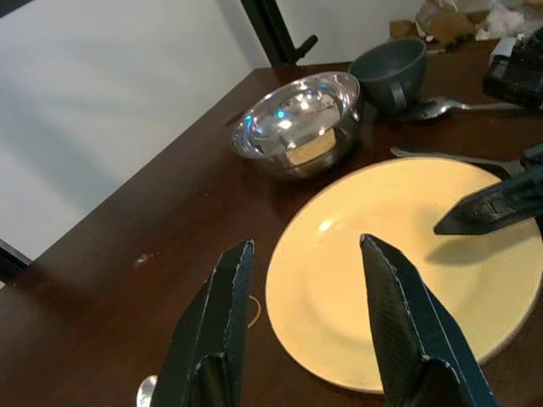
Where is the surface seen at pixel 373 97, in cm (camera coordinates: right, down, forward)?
(11.9, -12.5, 40.8)

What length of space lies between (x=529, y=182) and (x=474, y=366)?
189 millimetres

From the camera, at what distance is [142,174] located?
647mm

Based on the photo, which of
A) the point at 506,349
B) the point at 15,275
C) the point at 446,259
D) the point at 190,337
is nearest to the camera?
the point at 190,337

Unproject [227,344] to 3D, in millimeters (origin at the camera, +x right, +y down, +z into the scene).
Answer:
(-9, 28, 68)

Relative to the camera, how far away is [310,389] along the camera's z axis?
9.29 inches

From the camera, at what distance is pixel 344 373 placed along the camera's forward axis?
0.23 metres

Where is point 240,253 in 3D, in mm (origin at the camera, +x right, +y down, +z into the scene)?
(-9, 14, 95)

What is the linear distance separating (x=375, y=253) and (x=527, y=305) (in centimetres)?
16.9

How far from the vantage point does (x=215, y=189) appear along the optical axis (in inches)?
19.14

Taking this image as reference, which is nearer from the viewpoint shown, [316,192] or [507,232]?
[507,232]

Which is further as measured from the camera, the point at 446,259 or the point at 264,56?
the point at 264,56

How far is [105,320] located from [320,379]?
0.27m

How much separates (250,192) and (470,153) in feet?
0.82

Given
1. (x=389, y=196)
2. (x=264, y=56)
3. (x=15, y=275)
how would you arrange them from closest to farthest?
(x=389, y=196) → (x=15, y=275) → (x=264, y=56)

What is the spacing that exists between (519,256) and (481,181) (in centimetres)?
6.9

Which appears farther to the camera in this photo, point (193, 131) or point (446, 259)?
point (193, 131)

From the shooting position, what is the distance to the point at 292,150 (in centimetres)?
35.2

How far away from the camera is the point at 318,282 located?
0.30 metres

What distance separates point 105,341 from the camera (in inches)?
14.40

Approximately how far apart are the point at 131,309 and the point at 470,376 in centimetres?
38.7

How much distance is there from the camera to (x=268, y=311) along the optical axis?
28.3 centimetres

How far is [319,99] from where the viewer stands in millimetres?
436
